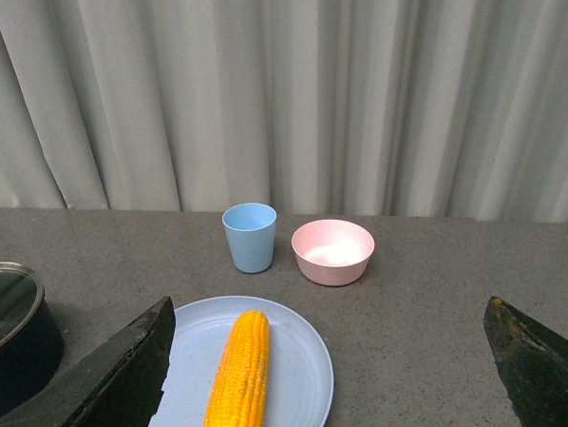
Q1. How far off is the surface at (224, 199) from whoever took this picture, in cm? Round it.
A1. 71 centimetres

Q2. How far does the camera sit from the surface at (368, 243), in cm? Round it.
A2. 54 centimetres

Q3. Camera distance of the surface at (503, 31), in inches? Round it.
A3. 23 inches

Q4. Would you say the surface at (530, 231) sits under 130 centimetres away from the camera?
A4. Yes

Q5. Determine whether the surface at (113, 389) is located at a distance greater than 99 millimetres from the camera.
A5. No

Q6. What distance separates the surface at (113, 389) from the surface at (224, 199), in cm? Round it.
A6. 65 centimetres

